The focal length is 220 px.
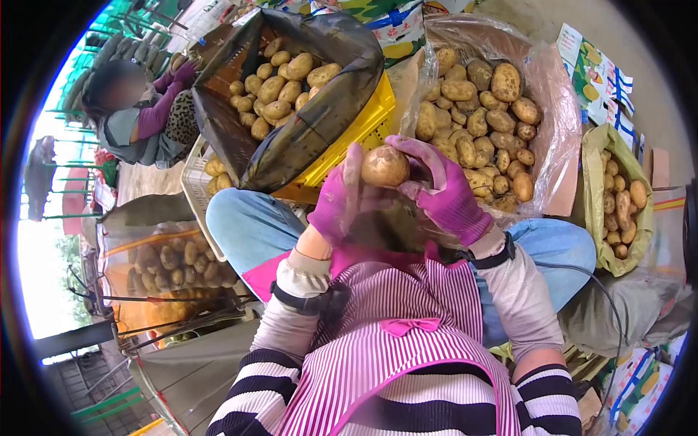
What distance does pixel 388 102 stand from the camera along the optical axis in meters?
0.488

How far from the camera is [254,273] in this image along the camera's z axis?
0.371 metres

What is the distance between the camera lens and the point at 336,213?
0.278m

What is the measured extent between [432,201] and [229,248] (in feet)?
1.163

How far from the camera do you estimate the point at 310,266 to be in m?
0.299

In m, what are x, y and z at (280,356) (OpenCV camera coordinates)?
(-0.116, 0.177, 0.278)

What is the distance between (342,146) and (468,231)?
1.355ft

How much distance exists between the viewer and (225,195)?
359 millimetres

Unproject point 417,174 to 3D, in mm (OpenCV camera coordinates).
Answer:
(85, -88, 308)

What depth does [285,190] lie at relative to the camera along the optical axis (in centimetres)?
57.6

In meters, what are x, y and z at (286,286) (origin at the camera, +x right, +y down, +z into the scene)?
(-0.102, 0.072, 0.297)

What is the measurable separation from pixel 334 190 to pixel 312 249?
0.084 metres

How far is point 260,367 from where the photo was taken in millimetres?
234

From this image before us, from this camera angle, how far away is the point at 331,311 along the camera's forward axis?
339mm

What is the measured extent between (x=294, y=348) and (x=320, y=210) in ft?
0.707

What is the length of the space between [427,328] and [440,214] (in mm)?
152

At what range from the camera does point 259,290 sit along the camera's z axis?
389 mm
